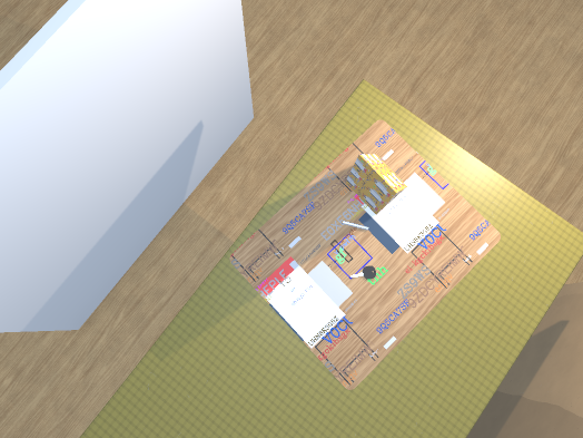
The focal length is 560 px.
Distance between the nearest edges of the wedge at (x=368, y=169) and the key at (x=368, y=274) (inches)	4.0
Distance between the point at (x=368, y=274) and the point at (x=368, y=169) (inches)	9.2
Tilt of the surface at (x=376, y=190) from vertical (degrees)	0
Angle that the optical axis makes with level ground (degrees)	79
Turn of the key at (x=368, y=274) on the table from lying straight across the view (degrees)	12
